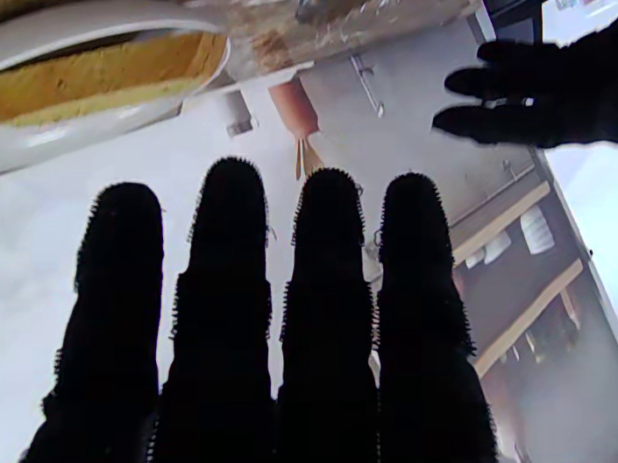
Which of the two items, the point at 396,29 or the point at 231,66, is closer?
the point at 231,66

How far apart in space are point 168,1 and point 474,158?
0.715 metres

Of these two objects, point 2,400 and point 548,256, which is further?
point 548,256

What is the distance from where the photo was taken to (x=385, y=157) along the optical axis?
848 millimetres

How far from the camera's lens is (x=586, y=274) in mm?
998

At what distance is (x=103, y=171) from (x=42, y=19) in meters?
0.435

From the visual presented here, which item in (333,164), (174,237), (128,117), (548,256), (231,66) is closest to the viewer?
(128,117)

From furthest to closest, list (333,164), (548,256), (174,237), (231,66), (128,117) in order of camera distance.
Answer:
(548,256), (333,164), (174,237), (231,66), (128,117)

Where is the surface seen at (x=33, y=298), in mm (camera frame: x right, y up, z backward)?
(-340, -82, -608)

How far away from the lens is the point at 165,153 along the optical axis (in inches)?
27.97

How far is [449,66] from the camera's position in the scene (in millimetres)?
935

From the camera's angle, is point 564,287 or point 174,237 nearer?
point 174,237

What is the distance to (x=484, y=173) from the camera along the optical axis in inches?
35.91

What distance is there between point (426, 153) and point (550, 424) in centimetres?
56.0

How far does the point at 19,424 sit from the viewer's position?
58.2 centimetres

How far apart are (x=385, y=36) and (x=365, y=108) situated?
0.133m

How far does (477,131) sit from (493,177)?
71.0cm

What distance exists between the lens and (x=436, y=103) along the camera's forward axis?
0.906 m

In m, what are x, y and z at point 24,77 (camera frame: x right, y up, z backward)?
(-0.183, 0.100, -0.309)

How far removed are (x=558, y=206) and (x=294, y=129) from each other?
1.935ft

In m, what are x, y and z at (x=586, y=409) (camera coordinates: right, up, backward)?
(0.555, -0.355, -0.950)

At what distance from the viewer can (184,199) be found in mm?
708

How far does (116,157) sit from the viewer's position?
68.0 centimetres
